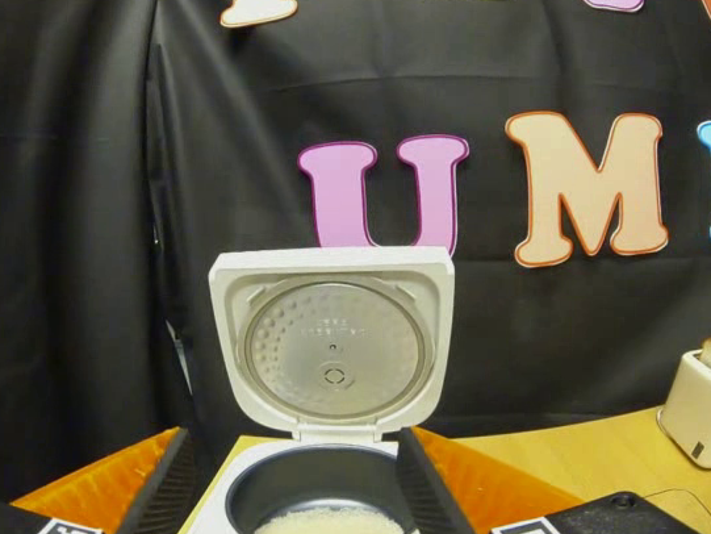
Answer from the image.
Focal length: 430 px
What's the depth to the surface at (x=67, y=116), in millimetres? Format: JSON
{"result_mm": 532}
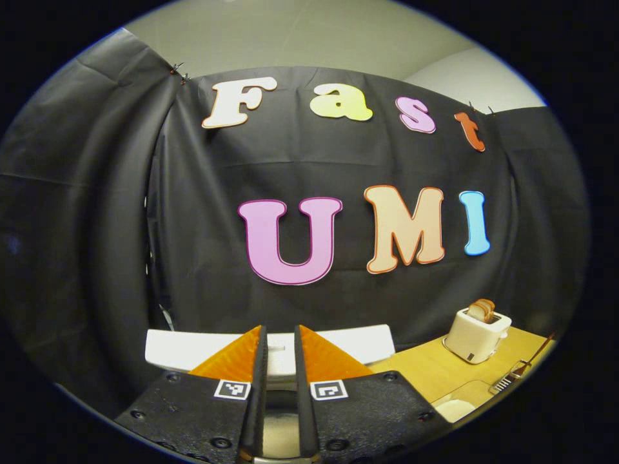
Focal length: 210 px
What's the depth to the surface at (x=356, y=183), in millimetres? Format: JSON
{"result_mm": 618}
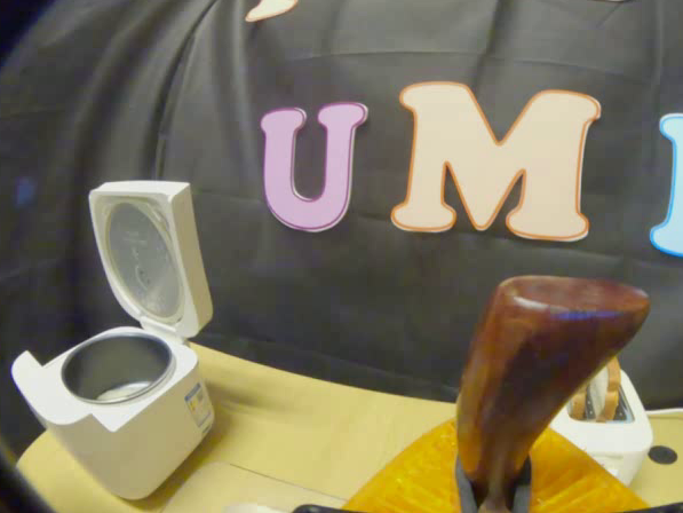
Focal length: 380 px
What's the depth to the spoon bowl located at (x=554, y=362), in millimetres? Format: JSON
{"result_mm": 55}
